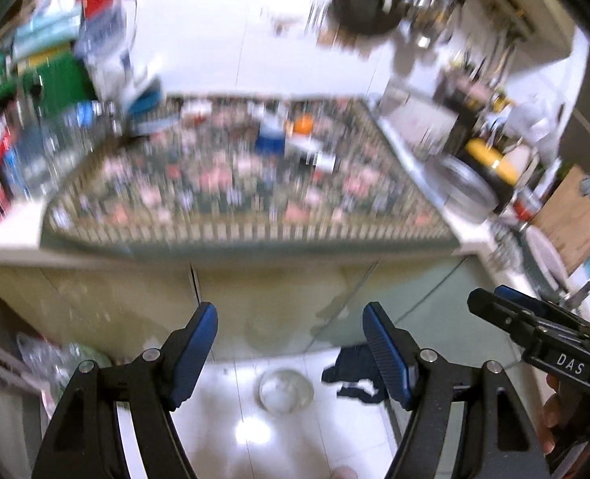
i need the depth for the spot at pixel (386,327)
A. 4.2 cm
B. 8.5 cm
B

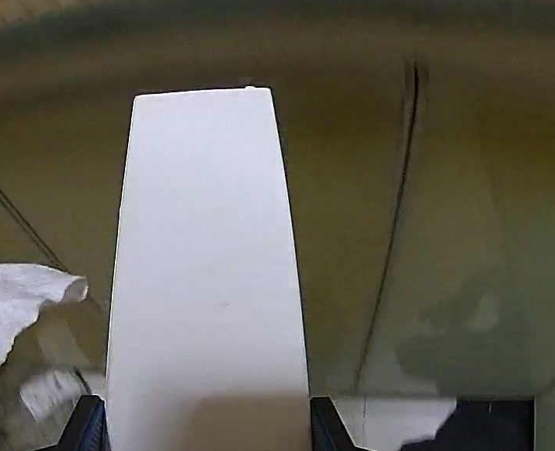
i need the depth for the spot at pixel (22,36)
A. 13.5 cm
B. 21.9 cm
B

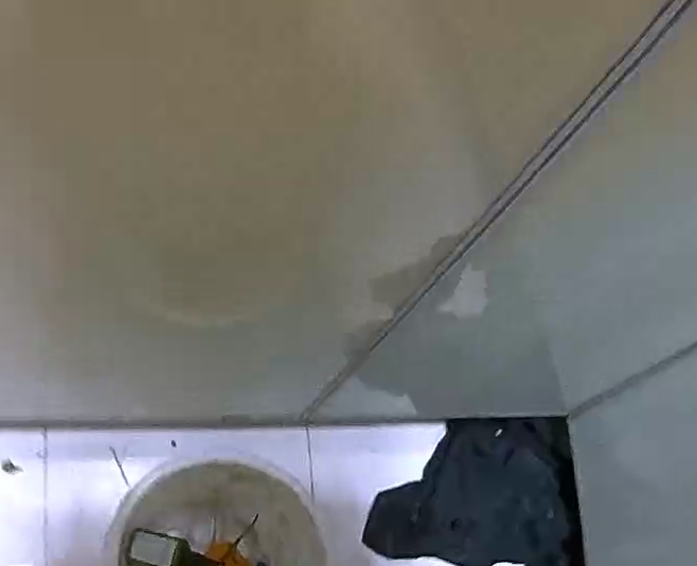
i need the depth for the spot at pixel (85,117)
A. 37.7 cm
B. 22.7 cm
B

